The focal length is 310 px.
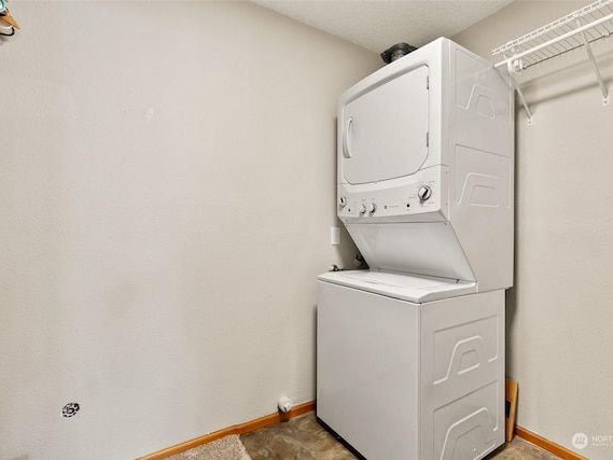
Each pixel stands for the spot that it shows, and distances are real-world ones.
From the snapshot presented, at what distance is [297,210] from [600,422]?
72.3 inches

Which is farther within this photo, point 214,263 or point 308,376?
point 308,376

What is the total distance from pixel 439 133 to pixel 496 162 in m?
0.46

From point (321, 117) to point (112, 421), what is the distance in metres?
2.02

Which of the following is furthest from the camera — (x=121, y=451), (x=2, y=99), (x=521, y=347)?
(x=521, y=347)

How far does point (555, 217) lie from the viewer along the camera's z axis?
5.23 ft

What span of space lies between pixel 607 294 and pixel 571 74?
3.58ft

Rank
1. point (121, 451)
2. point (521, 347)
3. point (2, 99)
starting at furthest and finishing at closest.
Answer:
point (521, 347) → point (121, 451) → point (2, 99)

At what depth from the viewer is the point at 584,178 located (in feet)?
4.92

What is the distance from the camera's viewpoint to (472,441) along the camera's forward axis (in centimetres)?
146

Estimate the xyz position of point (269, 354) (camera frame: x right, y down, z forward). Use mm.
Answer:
(-220, 748, 1845)

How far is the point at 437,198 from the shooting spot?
135 centimetres

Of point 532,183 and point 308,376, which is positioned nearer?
point 532,183

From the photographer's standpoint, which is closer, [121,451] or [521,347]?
[121,451]

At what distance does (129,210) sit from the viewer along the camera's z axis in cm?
146

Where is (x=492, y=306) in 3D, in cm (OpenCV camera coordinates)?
(95, 39, 157)

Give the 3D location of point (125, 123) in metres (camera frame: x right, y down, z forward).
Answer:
(-0.85, -0.50, 1.45)

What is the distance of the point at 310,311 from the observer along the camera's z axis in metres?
2.00

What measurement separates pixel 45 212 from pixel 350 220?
4.86 feet

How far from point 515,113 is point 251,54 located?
156 cm

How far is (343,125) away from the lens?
1.89m

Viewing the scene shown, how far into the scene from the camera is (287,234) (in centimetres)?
191

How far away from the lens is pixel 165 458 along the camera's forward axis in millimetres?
1532
